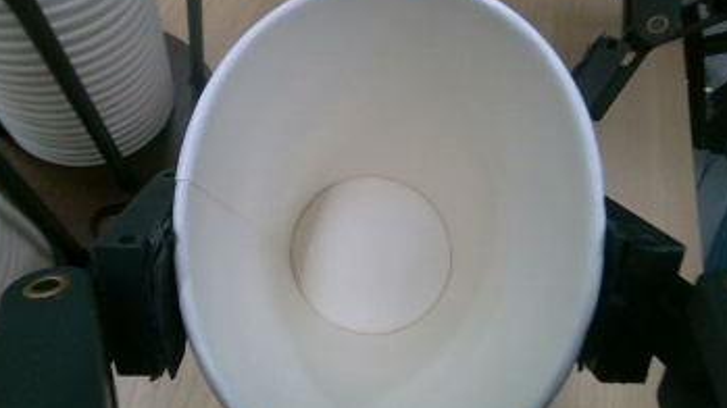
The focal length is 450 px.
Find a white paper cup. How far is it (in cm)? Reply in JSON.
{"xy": [390, 217], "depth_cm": 13.1}
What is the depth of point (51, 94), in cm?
15.9
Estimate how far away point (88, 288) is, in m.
0.063
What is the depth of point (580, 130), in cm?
6.9
